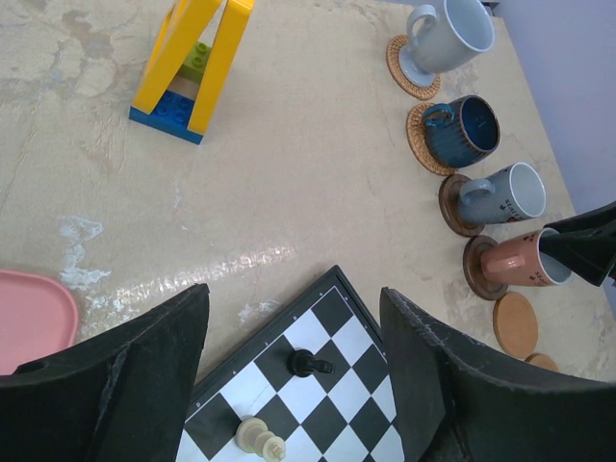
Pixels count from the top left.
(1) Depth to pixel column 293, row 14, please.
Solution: approximately 45.1 centimetres
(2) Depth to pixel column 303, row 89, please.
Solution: approximately 43.3 centimetres
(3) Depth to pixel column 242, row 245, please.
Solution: approximately 35.6 centimetres
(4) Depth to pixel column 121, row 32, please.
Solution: approximately 34.5 centimetres
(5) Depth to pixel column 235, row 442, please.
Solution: approximately 29.5 centimetres
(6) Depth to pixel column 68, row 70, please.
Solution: approximately 31.6 centimetres
